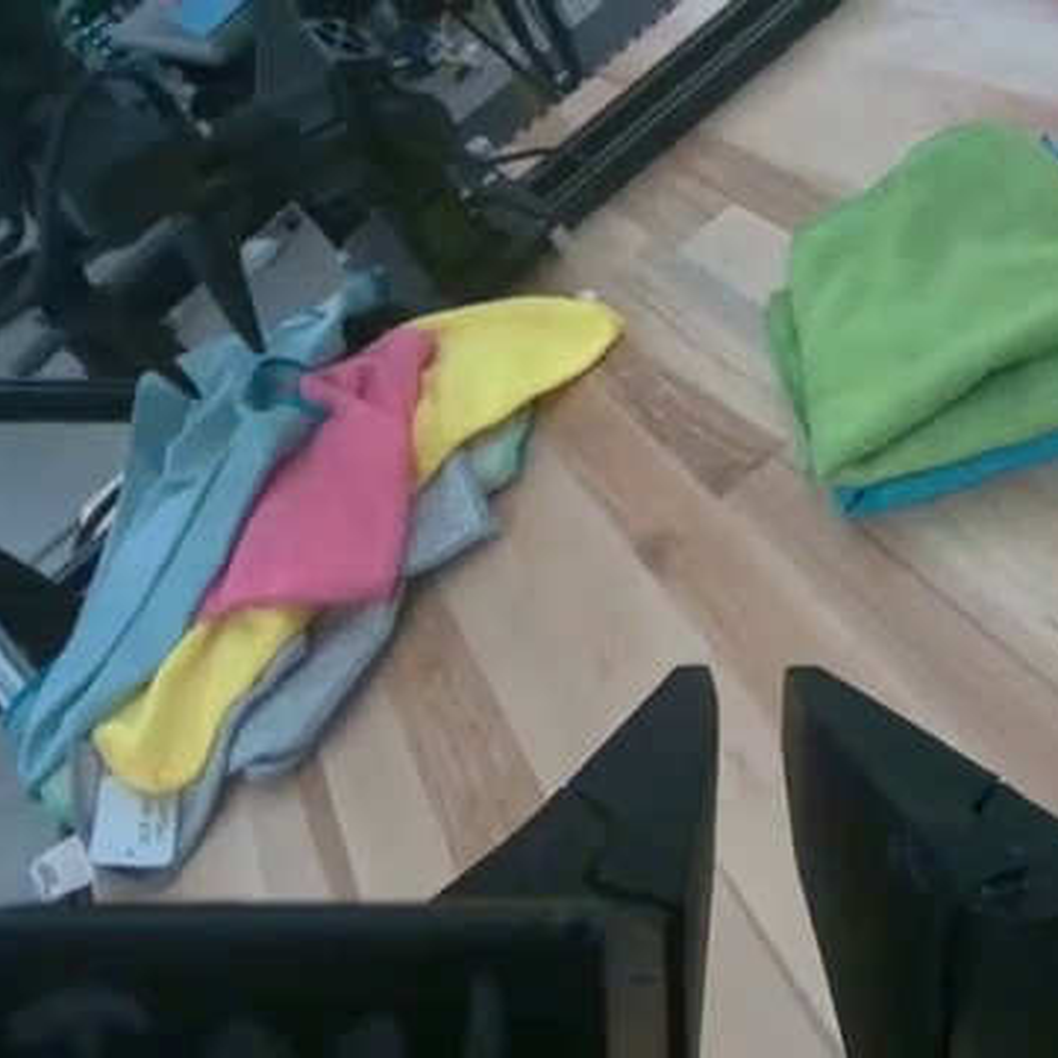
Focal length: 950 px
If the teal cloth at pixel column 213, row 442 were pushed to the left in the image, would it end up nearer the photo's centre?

no

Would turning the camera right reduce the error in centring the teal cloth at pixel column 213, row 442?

no

